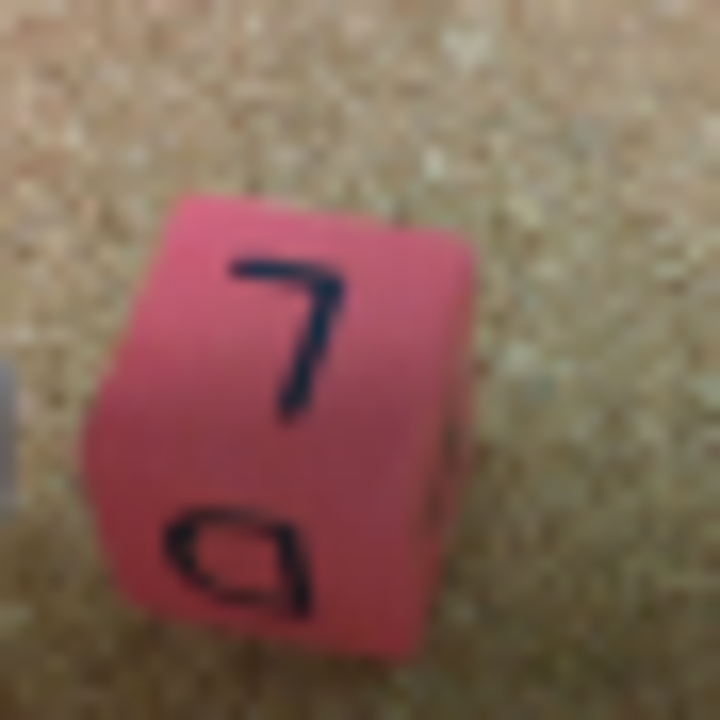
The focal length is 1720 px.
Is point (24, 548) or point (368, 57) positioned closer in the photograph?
point (24, 548)

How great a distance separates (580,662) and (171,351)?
0.059 m

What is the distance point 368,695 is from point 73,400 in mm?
54

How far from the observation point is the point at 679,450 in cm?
21.0

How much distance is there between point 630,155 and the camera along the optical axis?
0.239 metres

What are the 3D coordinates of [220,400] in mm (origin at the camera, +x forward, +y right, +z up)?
(171, -14, -4)

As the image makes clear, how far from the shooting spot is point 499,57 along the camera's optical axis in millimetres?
251

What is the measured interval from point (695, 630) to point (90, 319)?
3.39 inches

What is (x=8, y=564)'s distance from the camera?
0.201 m

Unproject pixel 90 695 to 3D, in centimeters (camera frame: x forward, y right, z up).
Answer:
(19.1, -3.0, -3.7)

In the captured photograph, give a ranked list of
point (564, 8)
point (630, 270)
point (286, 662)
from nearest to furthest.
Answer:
point (286, 662), point (630, 270), point (564, 8)

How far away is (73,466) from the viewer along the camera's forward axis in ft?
0.687

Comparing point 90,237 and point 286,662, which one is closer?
point 286,662

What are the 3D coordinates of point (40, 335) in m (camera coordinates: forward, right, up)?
(0.221, -0.040, 0.003)

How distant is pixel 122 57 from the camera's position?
0.251m

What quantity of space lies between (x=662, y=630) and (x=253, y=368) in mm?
59

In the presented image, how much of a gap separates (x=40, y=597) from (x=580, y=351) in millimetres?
74

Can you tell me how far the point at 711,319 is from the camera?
0.222m

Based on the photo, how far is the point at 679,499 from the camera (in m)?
0.206

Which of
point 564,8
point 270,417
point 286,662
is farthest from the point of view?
point 564,8

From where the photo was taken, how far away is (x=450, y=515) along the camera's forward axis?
0.653 feet

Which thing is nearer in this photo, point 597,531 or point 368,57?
point 597,531

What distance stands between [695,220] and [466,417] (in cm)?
5.4
